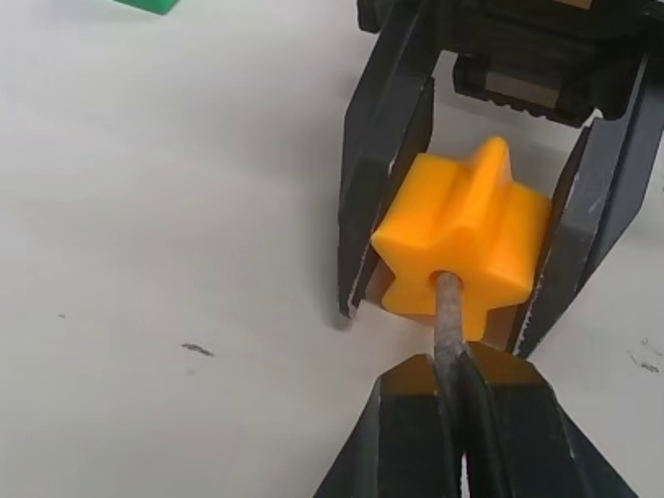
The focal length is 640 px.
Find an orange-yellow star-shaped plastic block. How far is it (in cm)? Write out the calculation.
Pixel: (459, 217)
Opposite edges: (392, 205), (538, 258)
Span in pixels = sqrt((538 - 392)**2 + (258 - 205)**2) = 155 px
True span ~ 3.1 cm
Distance = focal length * true span / span in pixels = 640 * 3.1 / 155 = 12.8 cm
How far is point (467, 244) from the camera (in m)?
0.12
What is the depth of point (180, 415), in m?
0.12
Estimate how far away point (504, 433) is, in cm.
7.0
